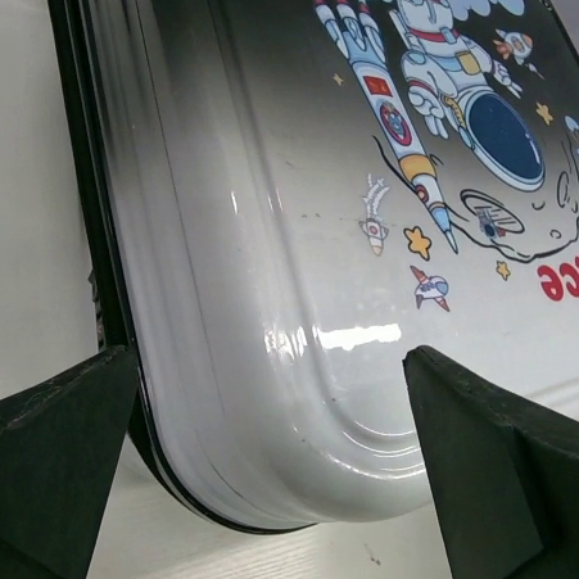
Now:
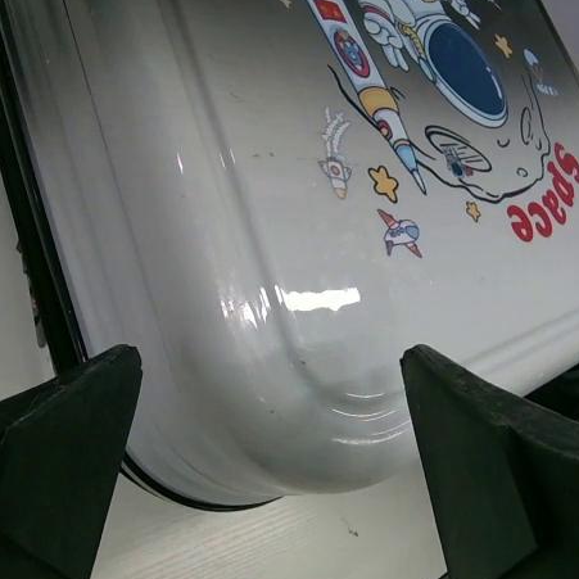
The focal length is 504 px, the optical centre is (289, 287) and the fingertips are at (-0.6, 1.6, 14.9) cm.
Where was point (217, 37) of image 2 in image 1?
[277, 113]
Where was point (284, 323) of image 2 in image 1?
[319, 363]
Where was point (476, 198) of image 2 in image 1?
[507, 258]
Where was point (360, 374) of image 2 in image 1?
[386, 413]
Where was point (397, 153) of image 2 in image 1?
[432, 215]
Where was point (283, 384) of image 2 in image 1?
[314, 416]
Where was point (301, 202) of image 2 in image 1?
[340, 257]
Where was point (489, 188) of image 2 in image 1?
[521, 248]
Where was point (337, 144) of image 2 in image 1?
[376, 206]
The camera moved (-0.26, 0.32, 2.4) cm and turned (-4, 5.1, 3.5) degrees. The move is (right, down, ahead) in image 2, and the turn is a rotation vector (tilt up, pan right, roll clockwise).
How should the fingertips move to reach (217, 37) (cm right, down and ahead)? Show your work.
Match in image 1: (277, 113)
Lens distortion: small
Without the rotation = (277, 113) rotated by (4, -5.1, -3.5) degrees = (219, 74)
Disparity in y = 74 − 37 = 37 px
Pixels from centre = 74 − 287 = -213 px
Depth = (focal length × move down − pixels from centre × move ahead) / disparity = (504 × 0.32 − (-213) × 2.4) / 37 = (161.28 − (-511.2)) / 37 = 672.48 / 37 = 18.2 cm
Right of the camera = (x − centre x) × depth / focal length = (217 − 289) × 18.2 / 504 = -2.6 cm
Down from the camera = (y − centre y) × depth / focal length = (37 − 287) × 18.2 / 504 = -9.0 cm
From the fingertips = (right, down, depth) − fingertips = (-2.6, -9.0, 18.2) − (-0.6, 1.6, 14.9) = (-2.0, -10.6, 3.3) cm
Between the fingers? no
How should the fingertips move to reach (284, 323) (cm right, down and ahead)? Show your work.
Match in image 1: (319, 363)
Lens distortion: small
Without the rotation = (319, 363) rotated by (4, -5.1, -3.5) degrees = (278, 327)
Disparity in x = 278 − 284 = -6 px, too small to triangulate
Depth ≈ 15.4 cm
Right of the camera = (x − centre x) × depth / focal length = (284 − 289) × 15.4 / 504 = -0.2 cm
Down from the camera = (y − centre y) × depth / focal length = (323 − 287) × 15.4 / 504 = 1.1 cm
From the fingertips = (right, down, depth) − fingertips = (-0.2, 1.1, 15.4) − (-0.6, 1.6, 14.9) = (0.4, -0.5, 0.5) cm
Between the fingers? maybe
